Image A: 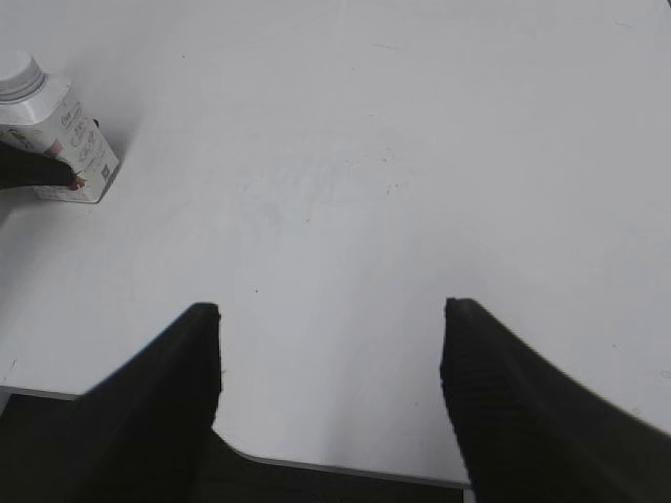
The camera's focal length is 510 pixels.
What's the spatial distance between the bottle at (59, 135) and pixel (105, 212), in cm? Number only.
7.5
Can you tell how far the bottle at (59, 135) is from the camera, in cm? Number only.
39.5
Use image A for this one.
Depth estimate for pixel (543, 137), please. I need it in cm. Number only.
47.0
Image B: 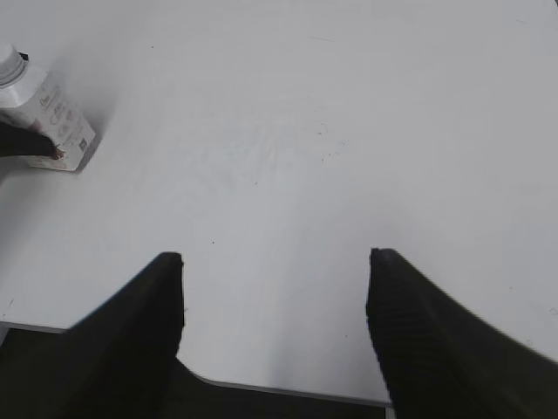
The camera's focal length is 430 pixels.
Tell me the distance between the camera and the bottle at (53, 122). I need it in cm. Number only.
40.7
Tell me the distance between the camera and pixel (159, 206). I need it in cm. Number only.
41.4
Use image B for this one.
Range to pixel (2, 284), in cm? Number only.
37.1
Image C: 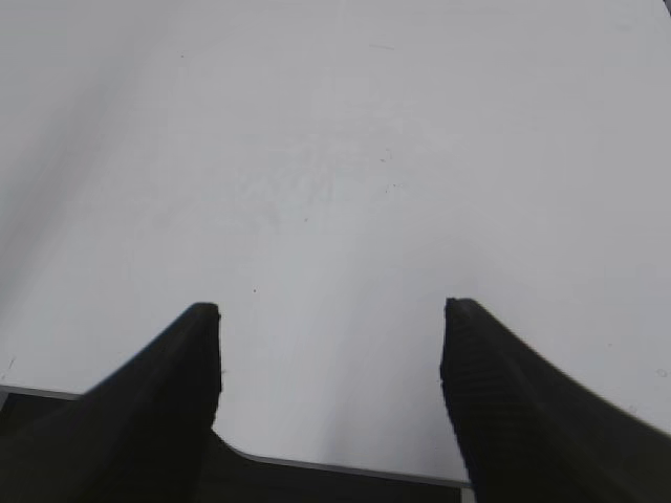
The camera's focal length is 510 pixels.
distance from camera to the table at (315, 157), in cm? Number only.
47.4
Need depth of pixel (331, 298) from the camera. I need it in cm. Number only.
38.5
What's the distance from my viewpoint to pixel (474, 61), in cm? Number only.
54.9
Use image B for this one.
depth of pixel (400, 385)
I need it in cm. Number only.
9.8
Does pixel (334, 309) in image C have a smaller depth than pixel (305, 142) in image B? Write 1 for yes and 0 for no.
1
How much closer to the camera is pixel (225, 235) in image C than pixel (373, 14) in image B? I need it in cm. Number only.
16.8
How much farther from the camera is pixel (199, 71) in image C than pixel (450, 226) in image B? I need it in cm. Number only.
17.4
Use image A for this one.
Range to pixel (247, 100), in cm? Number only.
52.3
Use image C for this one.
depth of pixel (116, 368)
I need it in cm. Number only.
35.9
